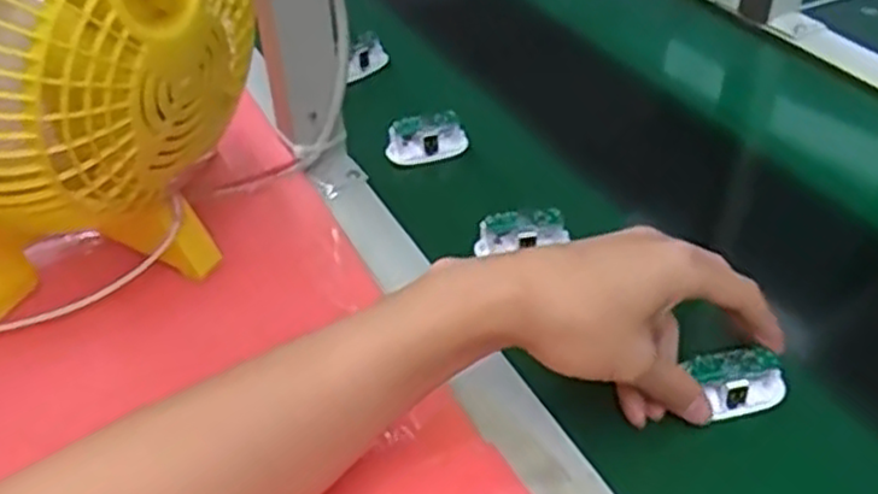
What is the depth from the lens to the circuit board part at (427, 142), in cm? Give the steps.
Edge pixels: (384, 152), (468, 138)
Real size across the view ≈ 6.2 cm
Size in pixels = sqrt((468 - 384)^2 + (152 - 138)^2) = 85 px
Focal length ≈ 850 px
Distance from the camera = focal length * real size / size in pixels = 850 * 6.2 / 85 = 62.0 cm
